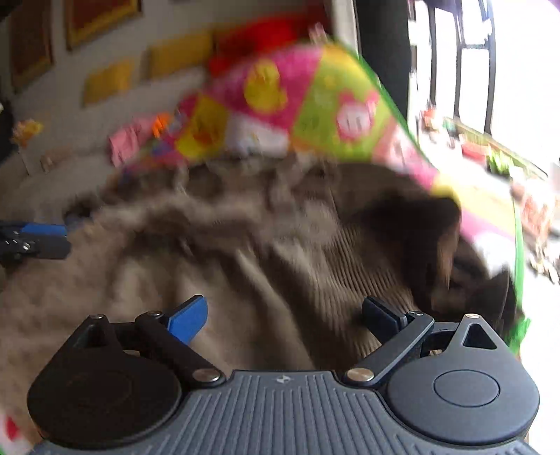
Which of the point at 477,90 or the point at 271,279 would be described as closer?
the point at 271,279

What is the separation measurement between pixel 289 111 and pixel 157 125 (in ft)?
1.78

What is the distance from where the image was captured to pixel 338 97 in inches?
19.75

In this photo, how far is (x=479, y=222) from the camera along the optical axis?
0.800ft

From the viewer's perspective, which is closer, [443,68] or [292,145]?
[292,145]

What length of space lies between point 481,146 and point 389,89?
1.66 meters

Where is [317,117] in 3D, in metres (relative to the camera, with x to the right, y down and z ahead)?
(0.076, -0.266, 0.537)

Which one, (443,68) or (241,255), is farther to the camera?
(443,68)

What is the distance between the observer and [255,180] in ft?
1.03

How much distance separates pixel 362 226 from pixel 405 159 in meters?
0.41

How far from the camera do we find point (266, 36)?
2.648ft

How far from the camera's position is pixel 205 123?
2.301 ft

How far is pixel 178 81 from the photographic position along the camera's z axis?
1.05 metres

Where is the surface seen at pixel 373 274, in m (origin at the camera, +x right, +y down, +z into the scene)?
(0.064, 0.026, 0.177)

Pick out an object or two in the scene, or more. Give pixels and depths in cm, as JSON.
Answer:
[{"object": "red plush toy", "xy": [265, 31], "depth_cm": 80.9}, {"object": "pink cloth", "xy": [126, 139], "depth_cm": 86.0}]

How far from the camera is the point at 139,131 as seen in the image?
2.875 feet

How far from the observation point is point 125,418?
0.119 ft

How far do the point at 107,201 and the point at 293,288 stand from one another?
29.9cm
